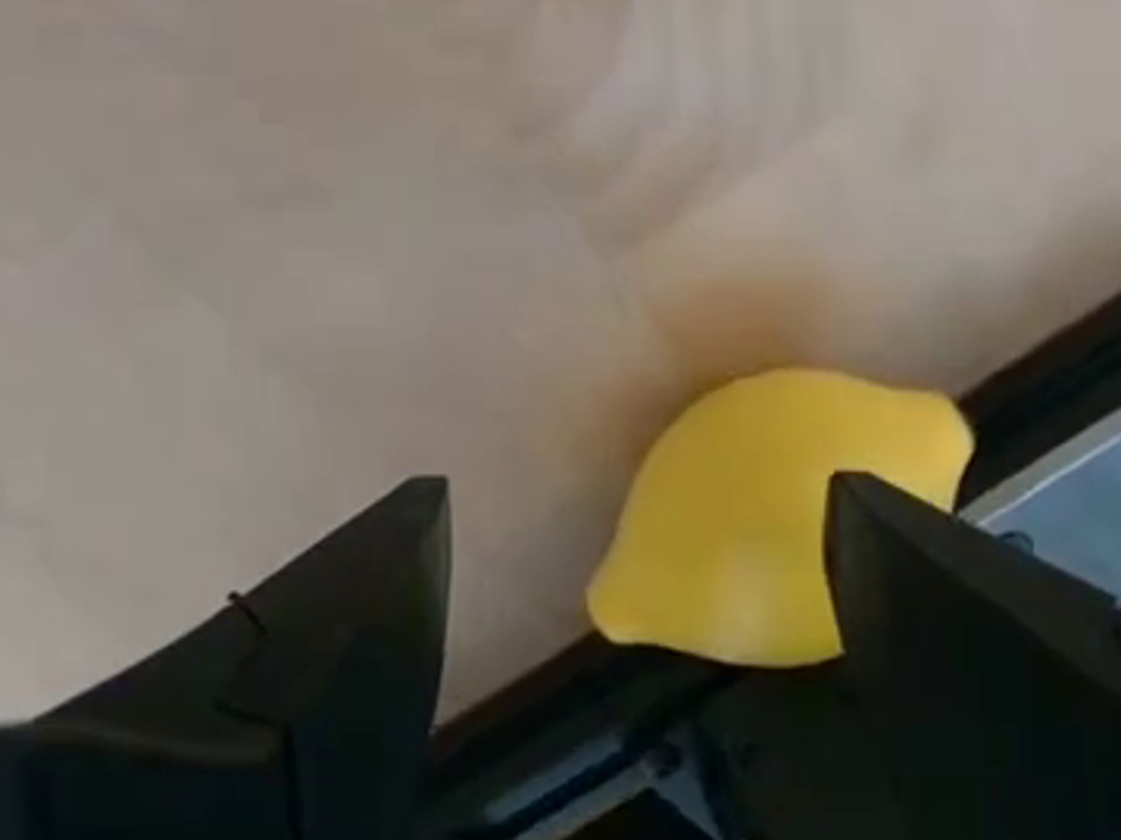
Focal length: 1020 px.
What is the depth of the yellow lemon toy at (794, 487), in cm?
15.6
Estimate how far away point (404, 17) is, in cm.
12.5
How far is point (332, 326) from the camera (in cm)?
14.7
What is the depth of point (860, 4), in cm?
14.0
